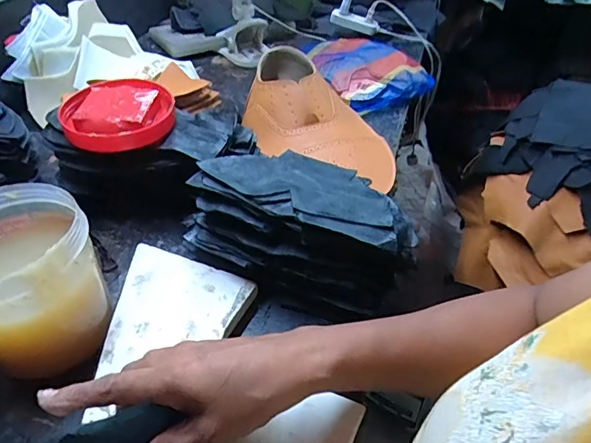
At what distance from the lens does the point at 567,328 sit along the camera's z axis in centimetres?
20.6

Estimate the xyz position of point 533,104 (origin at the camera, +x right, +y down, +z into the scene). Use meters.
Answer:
(0.509, -0.251, 0.990)

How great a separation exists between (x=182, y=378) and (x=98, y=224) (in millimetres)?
335

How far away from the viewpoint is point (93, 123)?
48.8 centimetres

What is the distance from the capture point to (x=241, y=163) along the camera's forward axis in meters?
0.462

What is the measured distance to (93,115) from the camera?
49.4cm

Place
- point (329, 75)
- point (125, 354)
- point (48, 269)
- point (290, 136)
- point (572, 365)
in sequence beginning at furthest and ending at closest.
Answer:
point (329, 75) → point (290, 136) → point (125, 354) → point (48, 269) → point (572, 365)

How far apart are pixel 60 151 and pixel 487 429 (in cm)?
49.1

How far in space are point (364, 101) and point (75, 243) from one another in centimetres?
53.1

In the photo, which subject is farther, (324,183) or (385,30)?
(385,30)

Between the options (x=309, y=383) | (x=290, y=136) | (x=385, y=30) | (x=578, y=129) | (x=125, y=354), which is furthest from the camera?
(x=385, y=30)

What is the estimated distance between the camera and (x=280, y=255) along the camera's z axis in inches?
16.29

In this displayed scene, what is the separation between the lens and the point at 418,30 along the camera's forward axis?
3.256 feet

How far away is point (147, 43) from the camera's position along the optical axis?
1.019 metres

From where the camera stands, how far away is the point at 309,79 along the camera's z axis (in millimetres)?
667

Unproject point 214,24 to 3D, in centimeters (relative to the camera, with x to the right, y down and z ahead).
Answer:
(-17.8, -43.1, 101.4)

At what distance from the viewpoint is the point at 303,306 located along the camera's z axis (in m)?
0.446

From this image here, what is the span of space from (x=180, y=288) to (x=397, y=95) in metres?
0.508

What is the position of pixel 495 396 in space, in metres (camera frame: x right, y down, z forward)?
(0.091, 0.080, 0.211)

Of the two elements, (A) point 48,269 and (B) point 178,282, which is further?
(B) point 178,282

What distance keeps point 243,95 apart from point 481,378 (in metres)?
0.684

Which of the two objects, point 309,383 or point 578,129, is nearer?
point 309,383

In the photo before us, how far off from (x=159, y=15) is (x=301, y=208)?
88.3 centimetres
